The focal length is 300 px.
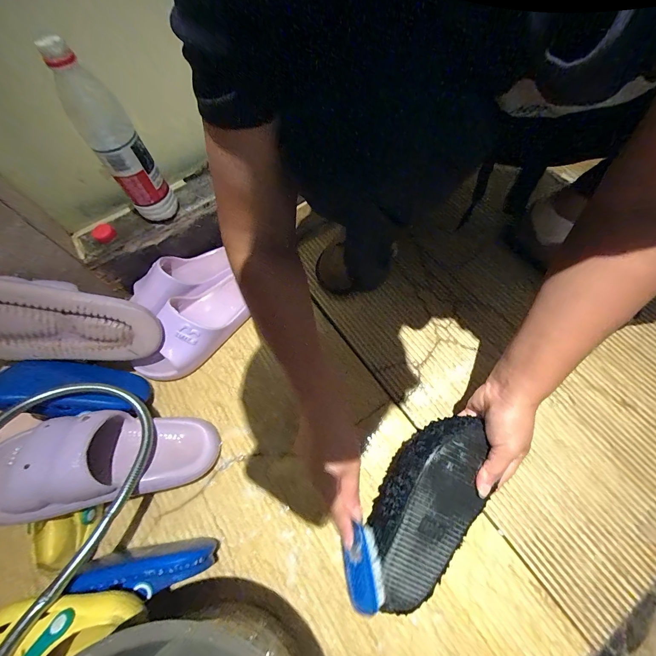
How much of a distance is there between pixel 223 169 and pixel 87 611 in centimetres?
44.5

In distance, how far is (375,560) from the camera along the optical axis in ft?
1.110

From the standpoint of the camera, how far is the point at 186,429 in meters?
0.432

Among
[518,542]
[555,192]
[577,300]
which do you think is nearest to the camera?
[577,300]

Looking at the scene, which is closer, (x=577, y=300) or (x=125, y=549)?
(x=577, y=300)

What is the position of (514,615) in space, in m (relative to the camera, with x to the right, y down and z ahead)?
(0.224, 0.344, 0.361)

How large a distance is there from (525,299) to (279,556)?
534 millimetres

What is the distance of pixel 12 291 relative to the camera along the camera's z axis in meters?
0.388

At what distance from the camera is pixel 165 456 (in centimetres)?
40.9

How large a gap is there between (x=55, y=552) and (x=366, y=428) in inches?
17.18

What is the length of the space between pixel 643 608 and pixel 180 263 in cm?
83.1

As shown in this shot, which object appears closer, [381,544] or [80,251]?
[381,544]

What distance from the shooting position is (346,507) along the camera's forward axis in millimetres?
344

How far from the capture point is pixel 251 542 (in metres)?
0.403

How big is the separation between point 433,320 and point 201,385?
1.322 feet

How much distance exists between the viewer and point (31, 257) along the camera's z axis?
0.417 m

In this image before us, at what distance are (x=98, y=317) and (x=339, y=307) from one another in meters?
0.354

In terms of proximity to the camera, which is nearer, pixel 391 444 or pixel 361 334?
pixel 391 444

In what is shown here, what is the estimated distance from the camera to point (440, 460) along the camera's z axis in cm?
34.6

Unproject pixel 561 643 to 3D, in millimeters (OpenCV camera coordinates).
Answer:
(268, 362, 346)

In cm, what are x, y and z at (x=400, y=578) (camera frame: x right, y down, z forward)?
(8.1, 28.1, 33.8)

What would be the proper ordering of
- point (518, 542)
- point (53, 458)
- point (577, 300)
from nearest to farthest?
1. point (577, 300)
2. point (53, 458)
3. point (518, 542)

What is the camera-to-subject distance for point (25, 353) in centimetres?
41.1
